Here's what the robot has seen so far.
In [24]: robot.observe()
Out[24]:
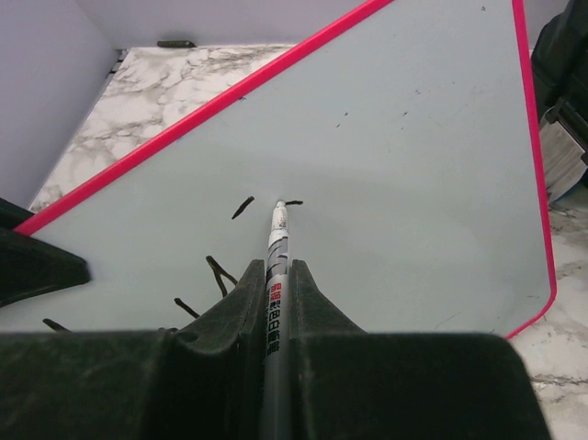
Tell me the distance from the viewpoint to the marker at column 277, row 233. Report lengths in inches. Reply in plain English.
The depth is 6.3 inches.
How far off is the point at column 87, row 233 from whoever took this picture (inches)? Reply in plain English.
It's roughly 6.5 inches from the lens.
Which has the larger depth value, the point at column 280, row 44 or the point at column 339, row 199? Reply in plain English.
Farther: the point at column 280, row 44
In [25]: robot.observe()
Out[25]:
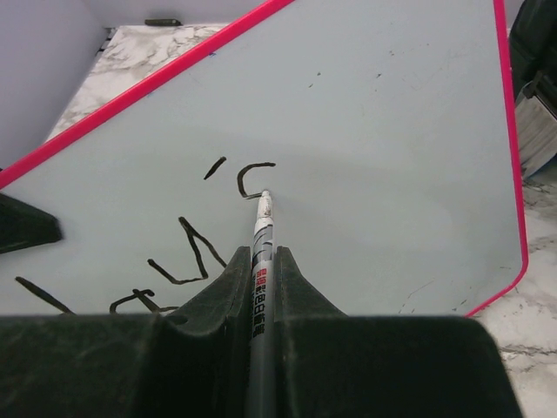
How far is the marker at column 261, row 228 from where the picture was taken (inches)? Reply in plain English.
It's roughly 6.2 inches from the lens.
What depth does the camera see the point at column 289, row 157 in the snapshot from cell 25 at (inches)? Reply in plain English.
It's 7.1 inches away.
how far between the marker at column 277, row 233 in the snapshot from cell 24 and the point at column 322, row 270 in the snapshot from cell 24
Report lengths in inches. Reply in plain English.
About 2.7 inches.
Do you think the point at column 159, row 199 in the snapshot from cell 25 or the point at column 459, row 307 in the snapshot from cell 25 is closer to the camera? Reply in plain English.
The nearer one is the point at column 159, row 199 in the snapshot from cell 25.
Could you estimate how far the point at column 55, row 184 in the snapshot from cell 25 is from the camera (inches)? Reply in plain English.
6.0 inches, roughly.
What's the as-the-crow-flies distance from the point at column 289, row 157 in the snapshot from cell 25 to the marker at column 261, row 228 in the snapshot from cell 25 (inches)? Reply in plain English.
roughly 1.8 inches
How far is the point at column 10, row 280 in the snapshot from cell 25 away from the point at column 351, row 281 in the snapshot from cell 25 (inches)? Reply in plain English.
About 7.8 inches, straight-line.
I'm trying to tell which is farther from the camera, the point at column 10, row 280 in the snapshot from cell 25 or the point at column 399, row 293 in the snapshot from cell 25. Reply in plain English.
The more distant is the point at column 399, row 293 in the snapshot from cell 25.
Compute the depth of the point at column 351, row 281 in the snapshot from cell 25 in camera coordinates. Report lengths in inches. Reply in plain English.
The camera is 9.4 inches from the point at column 351, row 281 in the snapshot from cell 25.
